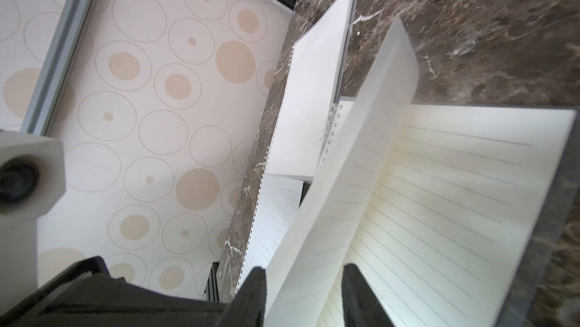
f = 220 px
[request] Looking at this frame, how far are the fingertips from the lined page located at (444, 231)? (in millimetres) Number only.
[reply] 86
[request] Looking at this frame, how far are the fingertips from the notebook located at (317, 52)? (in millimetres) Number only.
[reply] 326
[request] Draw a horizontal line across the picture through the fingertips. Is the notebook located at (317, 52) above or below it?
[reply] above
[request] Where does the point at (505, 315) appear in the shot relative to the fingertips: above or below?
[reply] below
